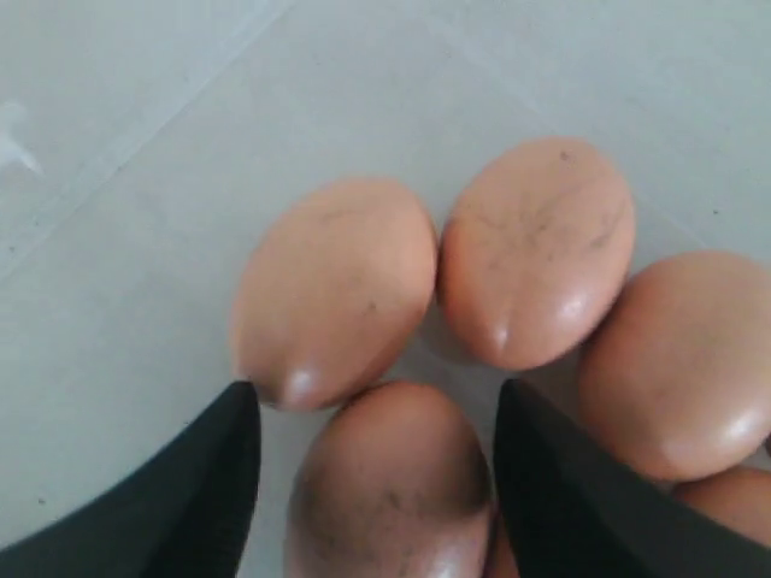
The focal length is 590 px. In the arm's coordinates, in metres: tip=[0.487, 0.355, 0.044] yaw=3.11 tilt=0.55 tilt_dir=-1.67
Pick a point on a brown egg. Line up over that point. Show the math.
Brown egg: pixel (539, 237)
Spot straight below the gripper: (380, 422)
Gap right in the image ≈ 0.033 m
Gap up in the image ≈ 0.038 m
Image right, in the arm's axes = (cos(yaw), sin(yaw)) = (cos(3.11), sin(3.11)) = (-1.000, 0.032)
Image up, in the arm's axes = (-sin(yaw), cos(yaw)) = (-0.032, -1.000)
Move = gap right · image right + gap up · image up = 0.033 · (-1.000, 0.032) + 0.038 · (-0.032, -1.000) = (-0.034, -0.037) m
New position = tip + move = (0.487, 0.355) + (-0.034, -0.037) = (0.453, 0.318) m
Distance to move = √((-0.034)² + (-0.037)²) = 0.050 m
Lined up before moving (within 0.02 m)? 0.050 ≥ 0.02, so no
